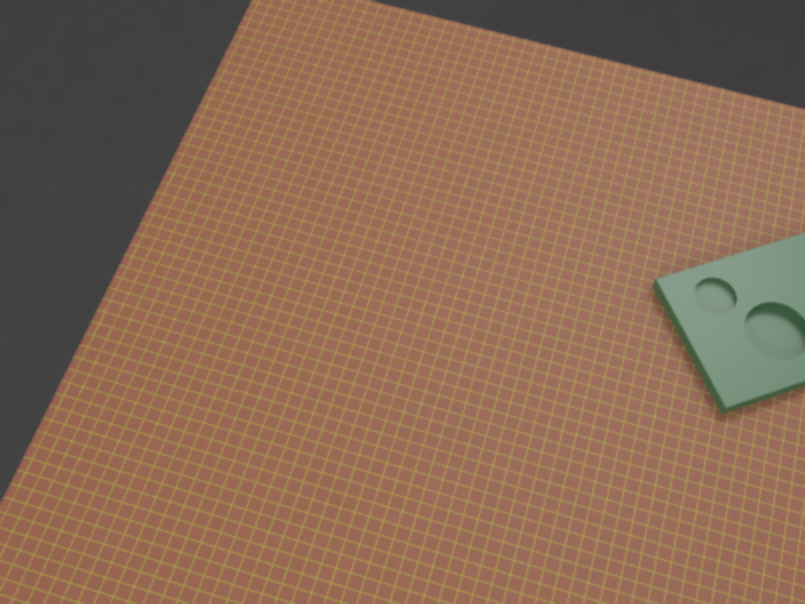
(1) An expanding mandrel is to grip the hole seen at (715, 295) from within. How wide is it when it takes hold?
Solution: 3 cm
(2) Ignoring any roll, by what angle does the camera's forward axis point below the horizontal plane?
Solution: 60°
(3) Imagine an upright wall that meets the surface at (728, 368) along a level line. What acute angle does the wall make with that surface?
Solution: 90°
